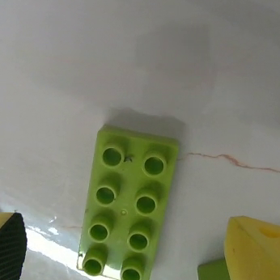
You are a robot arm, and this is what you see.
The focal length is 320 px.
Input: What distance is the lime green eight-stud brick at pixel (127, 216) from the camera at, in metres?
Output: around 0.131 metres
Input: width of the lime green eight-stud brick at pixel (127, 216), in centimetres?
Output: around 3.2 centimetres
